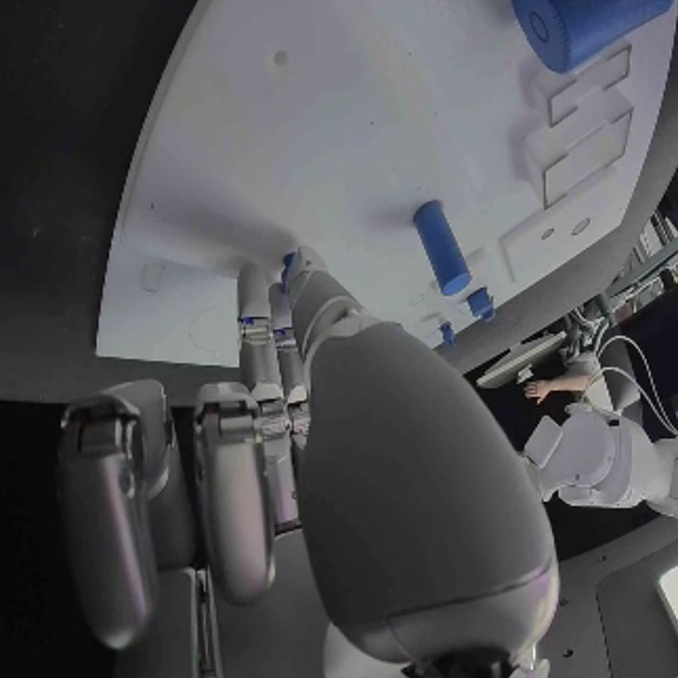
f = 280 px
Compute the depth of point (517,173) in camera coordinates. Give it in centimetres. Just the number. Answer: 14.1
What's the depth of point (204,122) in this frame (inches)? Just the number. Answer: 3.0
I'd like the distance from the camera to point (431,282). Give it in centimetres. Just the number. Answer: 22.5
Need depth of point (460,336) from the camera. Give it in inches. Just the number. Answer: 15.9
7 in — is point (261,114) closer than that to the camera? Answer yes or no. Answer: yes
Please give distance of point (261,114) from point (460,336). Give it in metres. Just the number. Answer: 0.391
